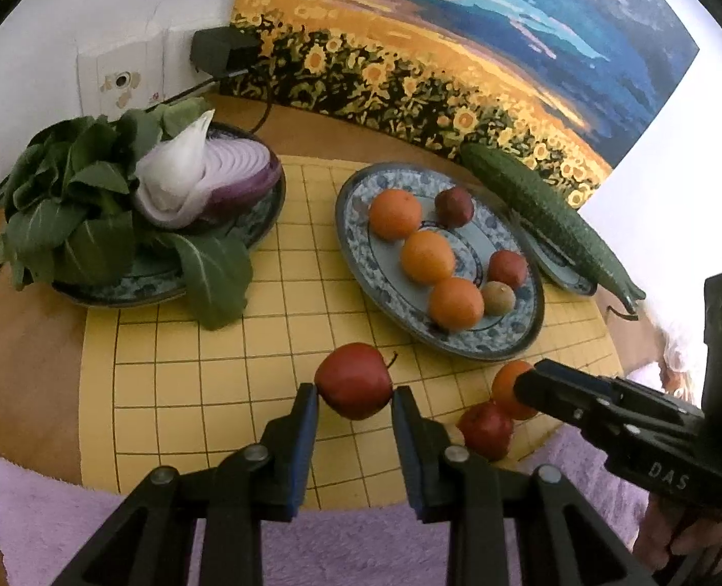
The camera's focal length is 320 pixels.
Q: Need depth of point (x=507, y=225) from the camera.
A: Relative to the camera, point (x=507, y=225) sits at a depth of 25.9 centimeters.
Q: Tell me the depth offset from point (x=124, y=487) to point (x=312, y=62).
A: The depth of point (x=312, y=62) exceeds that of point (x=124, y=487) by 16.7 centimeters.
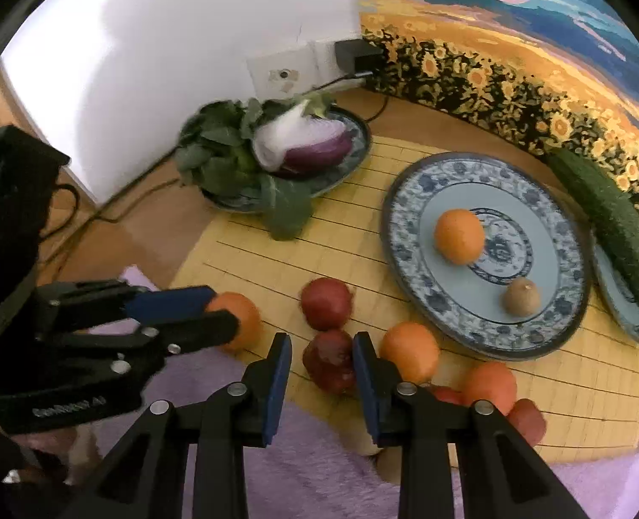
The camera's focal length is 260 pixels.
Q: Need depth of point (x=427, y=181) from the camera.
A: Relative to the camera, point (x=427, y=181) sits at a depth of 19.0 centimeters.
